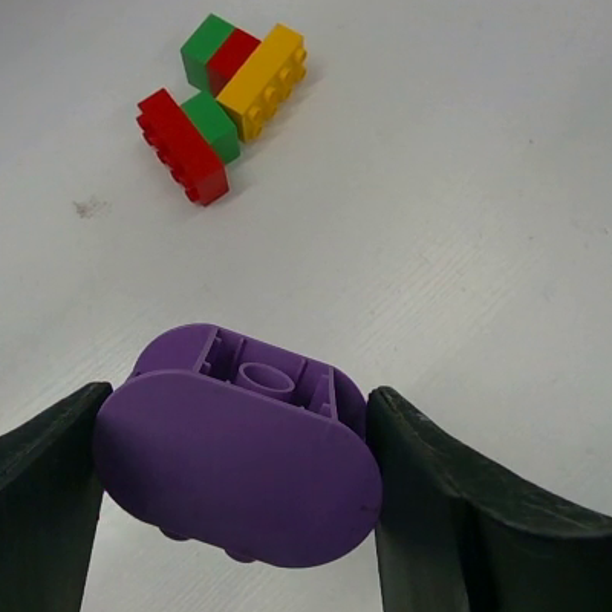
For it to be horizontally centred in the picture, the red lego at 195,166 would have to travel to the right.
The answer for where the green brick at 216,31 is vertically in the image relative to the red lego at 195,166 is up.
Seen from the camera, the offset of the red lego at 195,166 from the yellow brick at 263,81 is 4 cm left, 5 cm down and 1 cm back.
